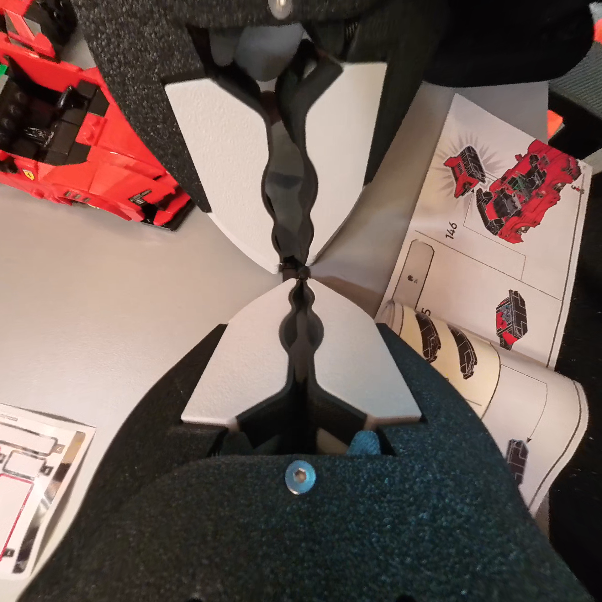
Need depth of the spot at pixel (x=306, y=354) from the camera. Use m. Roughly is fine. Return JSON.
=> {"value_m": 0.15}
Give me the depth of the table at (x=97, y=309). Use m. Roughly is fine. Return JSON.
=> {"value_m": 0.13}
Please tell me the depth of the sticker sheet at (x=35, y=475) as seen from the camera. Use m. Roughly is fine. Return JSON.
=> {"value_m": 0.12}
How far off is the red Lego car at (x=75, y=153) from whoever took this picture? Use m. Roughly is fine. Return JSON.
=> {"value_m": 0.12}
